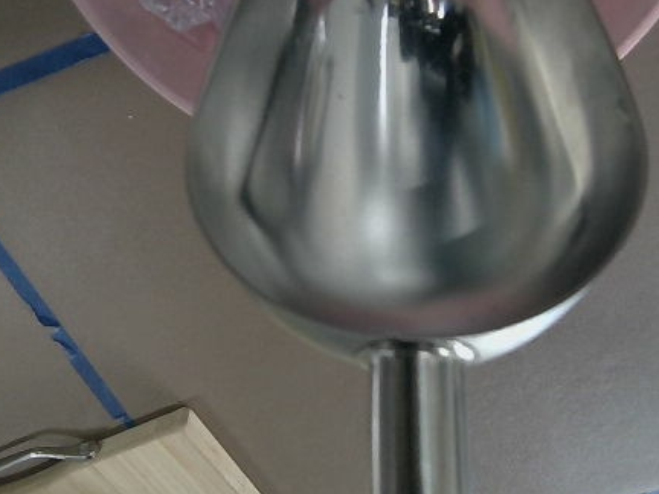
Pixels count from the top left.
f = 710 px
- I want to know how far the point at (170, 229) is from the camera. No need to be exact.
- Approx. 359 mm.
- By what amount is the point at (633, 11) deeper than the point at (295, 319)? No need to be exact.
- Approx. 78 mm.
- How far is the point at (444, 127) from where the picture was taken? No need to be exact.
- Approx. 137 mm.
